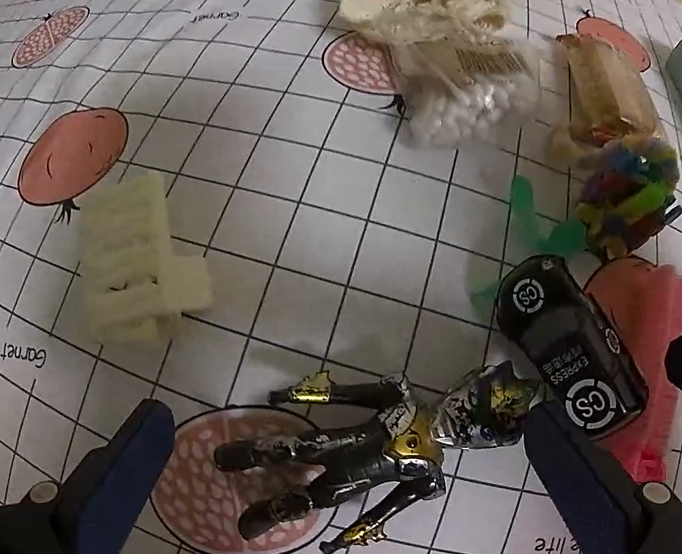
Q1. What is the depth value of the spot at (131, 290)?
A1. About 4.4 inches

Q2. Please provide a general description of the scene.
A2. Several small objects are spread across a white cloth printed with a dark grid and reddish fruit illustrations. They include an action figure, a toy car, a pale ridged plastic piece, a bag of white items and a multicoloured bundle. Two dark gripper fingers are visible at the lower edges of the view.

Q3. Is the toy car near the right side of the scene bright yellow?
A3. No, the toy car is black with white markings.

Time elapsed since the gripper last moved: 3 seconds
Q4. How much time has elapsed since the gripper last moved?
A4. The elapsed time since the gripper last moved is 3 seconds.

